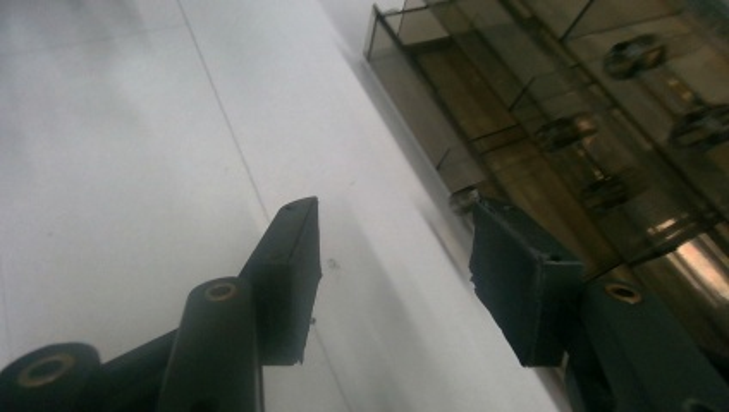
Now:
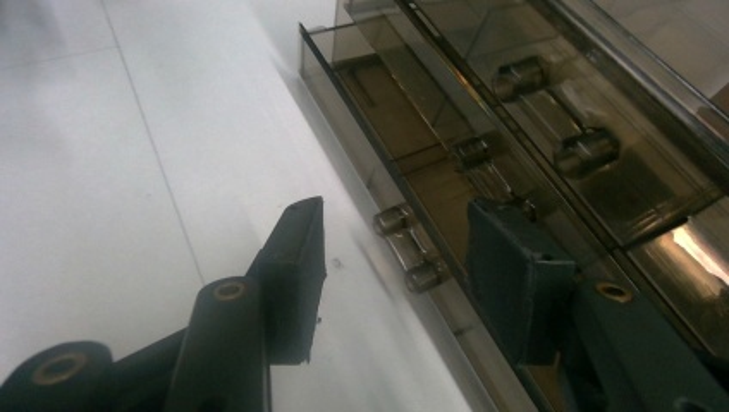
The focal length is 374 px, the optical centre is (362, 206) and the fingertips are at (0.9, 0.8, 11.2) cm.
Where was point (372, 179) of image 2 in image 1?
[445, 159]
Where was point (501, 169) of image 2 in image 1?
[592, 147]
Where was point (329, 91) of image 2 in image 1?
[398, 73]
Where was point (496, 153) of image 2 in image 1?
[587, 132]
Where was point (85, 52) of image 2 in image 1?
[157, 29]
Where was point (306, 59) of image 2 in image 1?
[376, 41]
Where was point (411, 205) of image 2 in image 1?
[494, 182]
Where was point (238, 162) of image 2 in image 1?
[308, 139]
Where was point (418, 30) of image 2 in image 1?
[508, 11]
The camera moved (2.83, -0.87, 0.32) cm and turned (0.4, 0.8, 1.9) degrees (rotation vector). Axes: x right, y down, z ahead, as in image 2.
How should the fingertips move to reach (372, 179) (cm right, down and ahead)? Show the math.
In image 1: (445, 159)
Lens distortion: small
Corrected for the turn = (445, 159) rotated by (-0.4, -0.8, -1.9) degrees = (438, 159)
Shift in x = 438 - 372 = 66 px
Pixels from centre = 438 - 362 = 76 px
Depth = (focal length * move right - pixels from centre * move ahead) / shift = (374 * 2.83 - 76 * 0.32) / 66 = (1058.42 - 24.32) / 66 = 1034.1 / 66 = 15.7 cm
Right of the camera = (x - centre x) * depth / focal length = (372 - 362) * 15.7 / 374 = 0.4 cm
Down from the camera = (y - centre y) * depth / focal length = (179 - 206) * 15.7 / 374 = -1.1 cm
From the fingertips = (right, down, depth) - fingertips = (0.4, -1.1, 15.7) - (0.9, 0.8, 11.2) = (-0.5, -1.9, 4.5) cm
If I closed now, would that point be between the fingertips? no
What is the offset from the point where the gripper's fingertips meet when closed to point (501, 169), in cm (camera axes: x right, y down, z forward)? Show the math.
In image 1: (592, 147)
Lens distortion: small
Corrected for the turn = (592, 147) rotated by (-0.4, -0.8, -1.9) degrees = (583, 143)
Shift in x = 583 - 501 = 82 px
Pixels from centre = 583 - 362 = 221 px
Depth = (focal length * move right - pixels from centre * move ahead) / shift = (374 * 2.83 - 221 * 0.32) / 82 = (1058.42 - 70.72) / 82 = 987.7 / 82 = 12.0 cm
Right of the camera = (x - centre x) * depth / focal length = (501 - 362) * 12.0 / 374 = 4.5 cm
Down from the camera = (y - centre y) * depth / focal length = (169 - 206) * 12.0 / 374 = -1.2 cm
From the fingertips = (right, down, depth) - fingertips = (4.5, -1.2, 12.0) - (0.9, 0.8, 11.2) = (3.6, -2.0, 0.8) cm
If I closed now, would that point be between the fingertips? maybe
